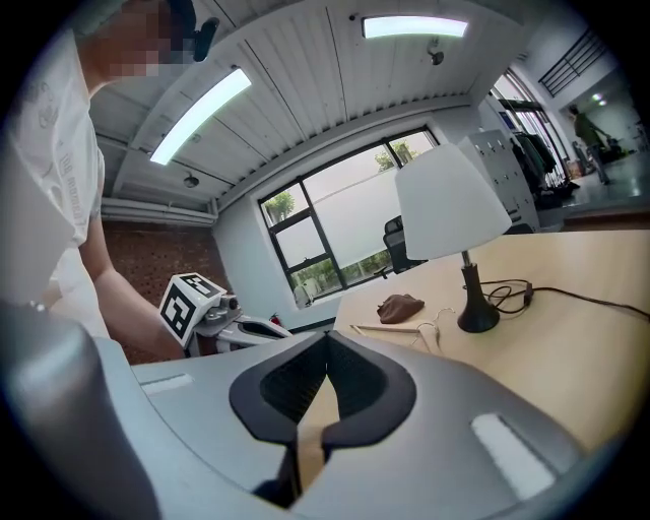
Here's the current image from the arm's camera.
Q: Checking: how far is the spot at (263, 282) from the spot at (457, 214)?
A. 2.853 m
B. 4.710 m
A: A. 2.853 m
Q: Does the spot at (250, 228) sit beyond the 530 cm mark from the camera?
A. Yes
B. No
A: B. No
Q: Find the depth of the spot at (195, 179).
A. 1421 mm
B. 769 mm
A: A. 1421 mm
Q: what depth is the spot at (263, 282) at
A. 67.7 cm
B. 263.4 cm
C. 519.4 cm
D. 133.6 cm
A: B. 263.4 cm
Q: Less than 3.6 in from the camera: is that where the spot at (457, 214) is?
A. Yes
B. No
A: B. No
